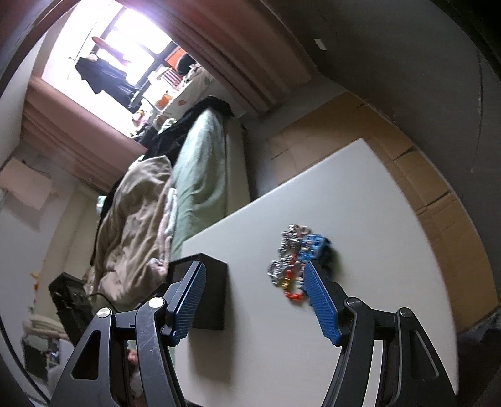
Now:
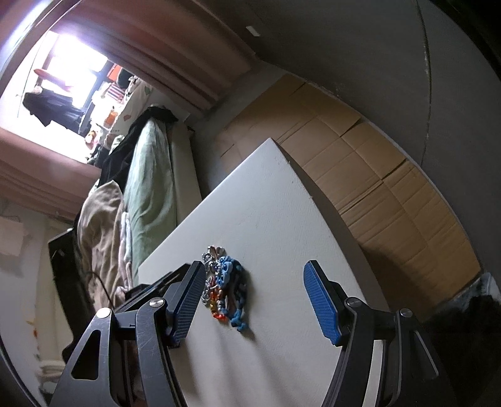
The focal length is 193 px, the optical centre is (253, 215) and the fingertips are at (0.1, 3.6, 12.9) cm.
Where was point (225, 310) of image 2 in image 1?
[302, 290]
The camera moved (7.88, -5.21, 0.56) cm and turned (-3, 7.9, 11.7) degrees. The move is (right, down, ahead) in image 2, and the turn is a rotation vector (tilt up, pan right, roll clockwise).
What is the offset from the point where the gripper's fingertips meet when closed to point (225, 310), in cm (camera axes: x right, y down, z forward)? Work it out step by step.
In image 1: (302, 290)
Lens distortion: too large to triangulate
Estimated depth ≈ 20.4 cm
Right of the camera ≈ -3.2 cm
Down from the camera ≈ 11.1 cm
From the fingertips = (right, down, depth) - fingertips = (-3.2, 11.1, 20.4) - (0.1, 3.6, 12.9) = (-3.3, 7.5, 7.5) cm
Between the fingers? no
